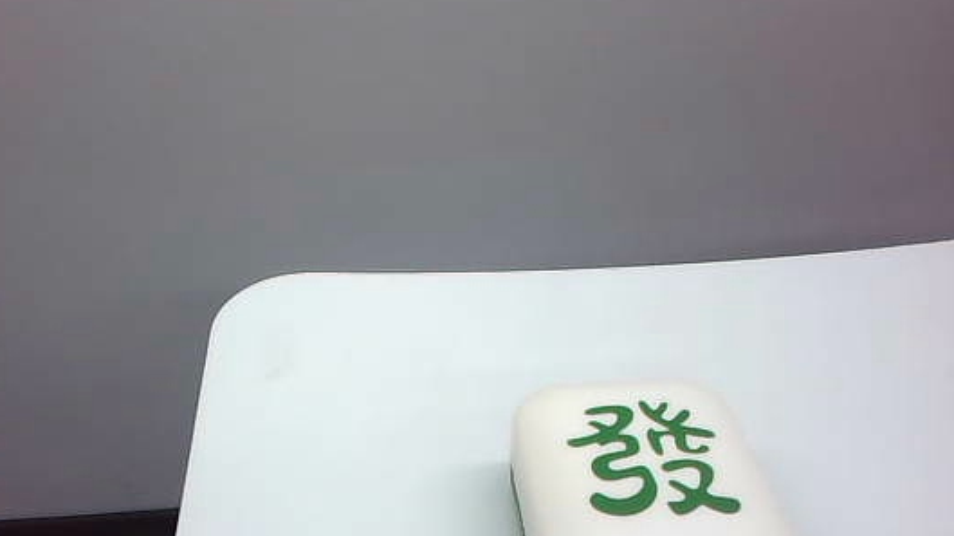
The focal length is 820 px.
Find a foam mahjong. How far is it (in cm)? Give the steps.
Position in the image: (651, 520)
Opposite edges: (520, 520), (778, 508)
Size in the image = √((778 − 520)² + (520 − 508)²) = 258 px
Physical size ≈ 8.4 cm
Distance from the camera = focal length × physical size ÷ size in the image = 820 × 8.4 ÷ 258 = 26.7 cm
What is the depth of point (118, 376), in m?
0.963
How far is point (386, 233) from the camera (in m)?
0.856
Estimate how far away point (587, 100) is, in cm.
77.3
